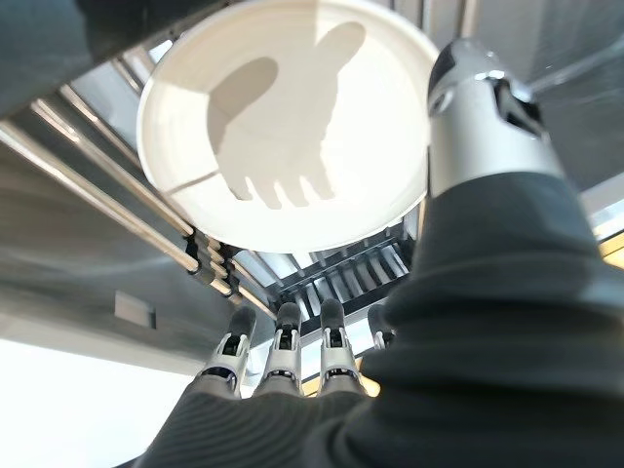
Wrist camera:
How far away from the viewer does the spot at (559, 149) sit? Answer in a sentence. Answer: The z-distance from the camera to the spot at (559, 149) is 397 mm.
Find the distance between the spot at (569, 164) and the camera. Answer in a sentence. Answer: Along the camera's viewing axis, the spot at (569, 164) is 385 mm out.
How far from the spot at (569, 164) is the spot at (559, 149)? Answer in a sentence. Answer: distance from the spot at (559, 149) to the spot at (569, 164) is roughly 26 mm
